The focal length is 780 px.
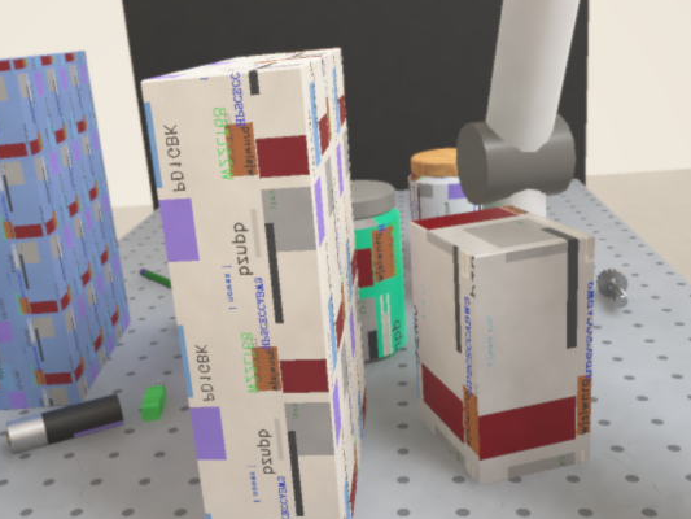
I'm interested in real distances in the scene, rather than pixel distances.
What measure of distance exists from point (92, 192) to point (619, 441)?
41.7 cm

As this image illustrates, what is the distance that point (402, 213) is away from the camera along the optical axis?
0.997 metres

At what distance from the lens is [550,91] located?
0.548 meters

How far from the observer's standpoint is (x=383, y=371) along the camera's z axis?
1.815ft

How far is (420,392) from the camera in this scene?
476mm

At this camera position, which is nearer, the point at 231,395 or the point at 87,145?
the point at 231,395

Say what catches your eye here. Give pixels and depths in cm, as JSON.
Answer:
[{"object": "battery", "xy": [64, 423], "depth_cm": 47.5}, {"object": "plug", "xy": [153, 401], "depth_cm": 50.7}, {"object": "box", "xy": [504, 339], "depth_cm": 39.3}]

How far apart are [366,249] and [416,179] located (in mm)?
212

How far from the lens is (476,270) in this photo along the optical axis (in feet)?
1.239

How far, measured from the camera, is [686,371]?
524mm

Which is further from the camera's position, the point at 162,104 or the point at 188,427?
the point at 188,427

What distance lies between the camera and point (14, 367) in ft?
1.716

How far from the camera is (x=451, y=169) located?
71.0 centimetres

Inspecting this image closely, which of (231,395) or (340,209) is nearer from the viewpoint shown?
(231,395)

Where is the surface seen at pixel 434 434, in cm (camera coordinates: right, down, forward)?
(5.3, 10.3, 46.4)

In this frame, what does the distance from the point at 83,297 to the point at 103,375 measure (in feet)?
0.209

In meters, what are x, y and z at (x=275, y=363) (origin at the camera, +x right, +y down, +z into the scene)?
(-0.029, 0.043, 0.321)

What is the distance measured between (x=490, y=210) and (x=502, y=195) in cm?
13.3
